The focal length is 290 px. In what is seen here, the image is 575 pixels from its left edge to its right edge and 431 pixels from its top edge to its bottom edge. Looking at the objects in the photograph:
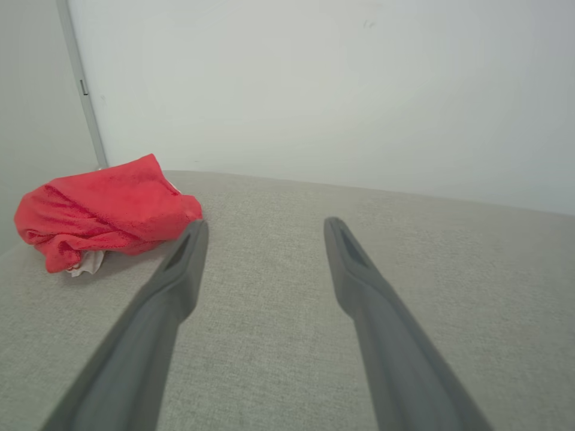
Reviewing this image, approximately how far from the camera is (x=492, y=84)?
0.554m

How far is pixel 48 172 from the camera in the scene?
0.617 meters

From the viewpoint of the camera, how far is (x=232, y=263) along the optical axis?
29.9 centimetres

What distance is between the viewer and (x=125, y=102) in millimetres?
689

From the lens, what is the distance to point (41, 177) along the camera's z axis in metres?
0.600

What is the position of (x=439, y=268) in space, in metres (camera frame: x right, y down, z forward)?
(0.156, 0.055, 0.307)

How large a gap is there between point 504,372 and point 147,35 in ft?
2.586

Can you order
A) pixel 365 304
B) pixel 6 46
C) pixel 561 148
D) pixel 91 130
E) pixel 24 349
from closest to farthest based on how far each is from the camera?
pixel 365 304 < pixel 24 349 < pixel 6 46 < pixel 561 148 < pixel 91 130

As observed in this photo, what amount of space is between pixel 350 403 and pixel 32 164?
725 millimetres

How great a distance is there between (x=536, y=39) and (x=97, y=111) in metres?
0.954

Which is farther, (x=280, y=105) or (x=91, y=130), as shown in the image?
(x=91, y=130)

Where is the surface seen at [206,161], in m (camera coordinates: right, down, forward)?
(-0.207, -0.137, 0.740)

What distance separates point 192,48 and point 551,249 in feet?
2.305

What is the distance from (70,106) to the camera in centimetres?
64.2

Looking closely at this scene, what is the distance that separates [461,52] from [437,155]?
202 millimetres

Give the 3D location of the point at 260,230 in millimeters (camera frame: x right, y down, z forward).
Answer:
(-33, 18, 350)

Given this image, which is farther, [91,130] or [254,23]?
[91,130]

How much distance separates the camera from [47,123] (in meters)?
0.594

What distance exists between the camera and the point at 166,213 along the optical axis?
0.276m

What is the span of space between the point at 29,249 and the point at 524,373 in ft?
1.576

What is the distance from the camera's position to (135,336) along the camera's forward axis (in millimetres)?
62

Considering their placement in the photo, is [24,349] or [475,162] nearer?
[24,349]

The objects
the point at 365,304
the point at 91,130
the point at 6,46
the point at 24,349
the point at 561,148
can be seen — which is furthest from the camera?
the point at 91,130
